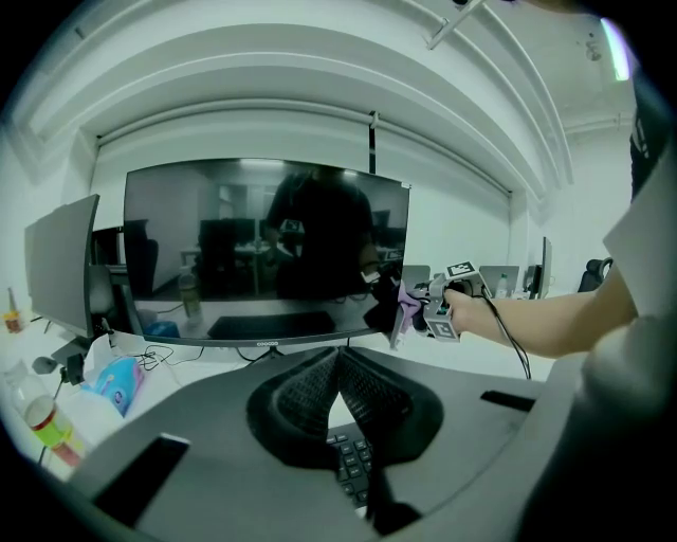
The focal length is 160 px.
Pixel 260,288 lies at roughly 29.0 centimeters from the camera.
The distance between the lens and pixel 275,264 is 29.1 centimeters.
The depth of pixel 374,131 exceeds that of pixel 290,183 by 46.0 centimeters.
